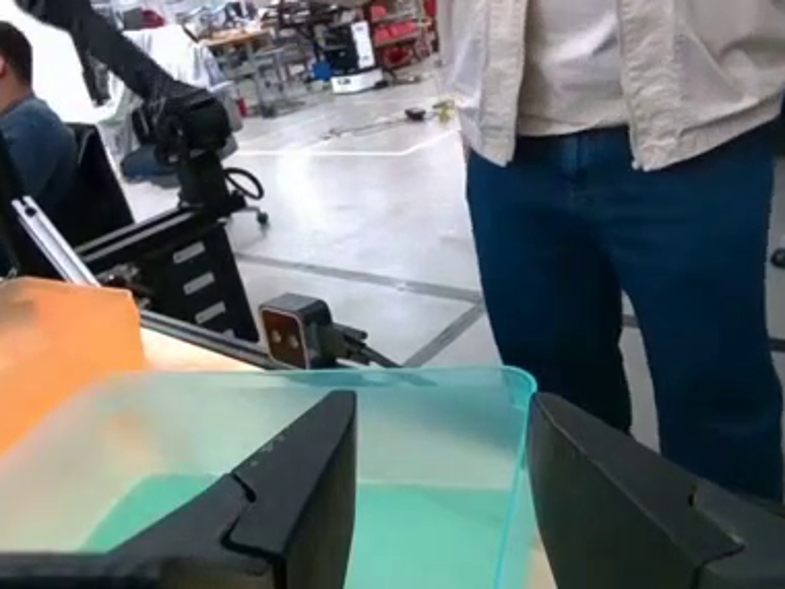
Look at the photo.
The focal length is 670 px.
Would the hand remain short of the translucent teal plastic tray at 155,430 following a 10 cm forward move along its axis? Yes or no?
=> yes
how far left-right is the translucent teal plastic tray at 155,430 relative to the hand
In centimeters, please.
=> Best guess: 15.2 cm to the left.
